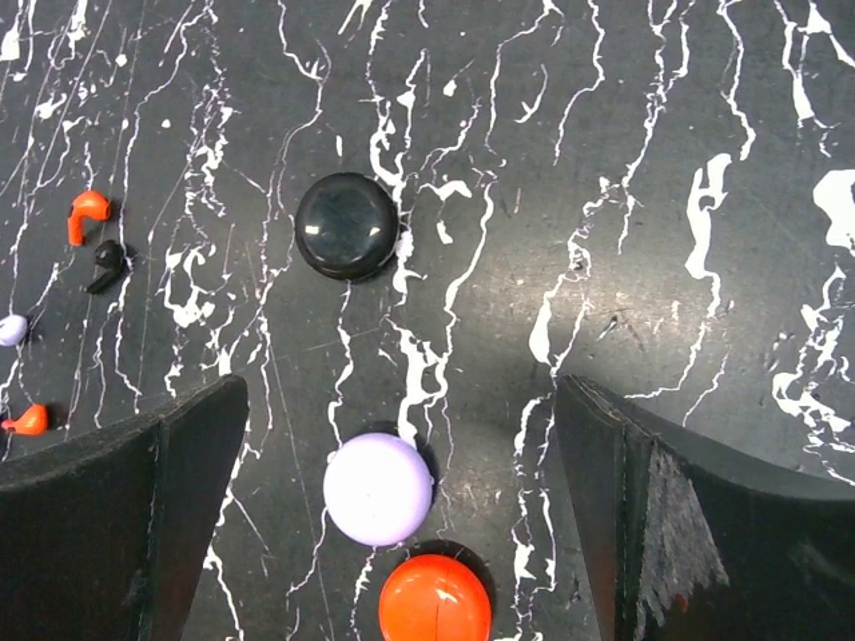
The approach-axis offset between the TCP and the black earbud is 0.13m.
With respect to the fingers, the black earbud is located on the left.
